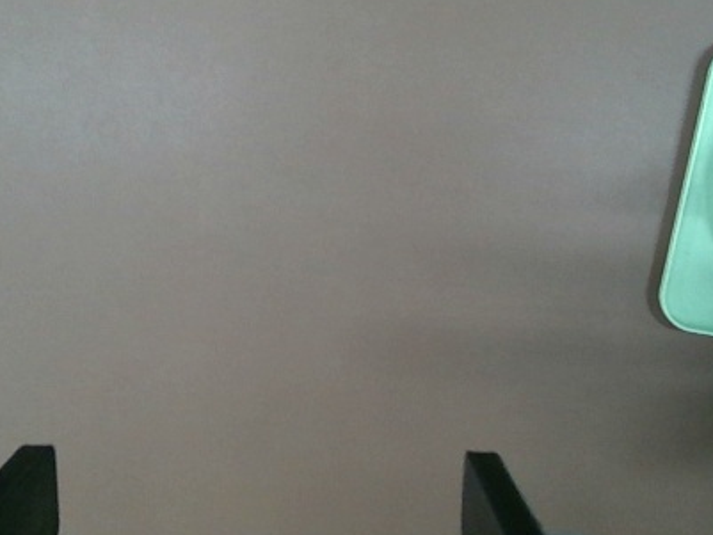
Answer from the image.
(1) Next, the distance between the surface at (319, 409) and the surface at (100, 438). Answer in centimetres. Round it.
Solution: 21 centimetres
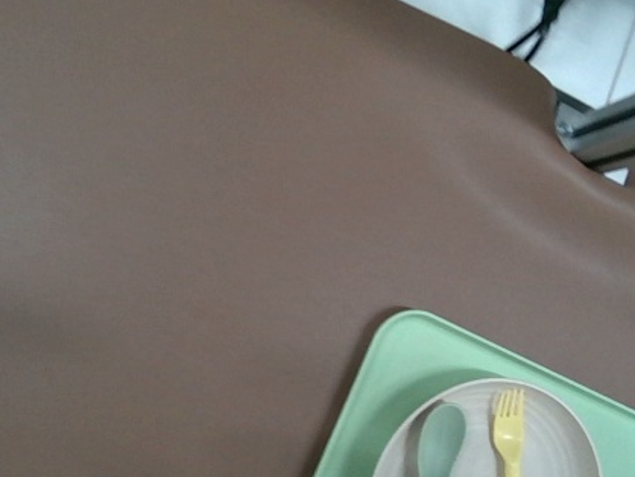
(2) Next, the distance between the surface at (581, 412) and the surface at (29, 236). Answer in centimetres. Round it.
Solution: 44 centimetres
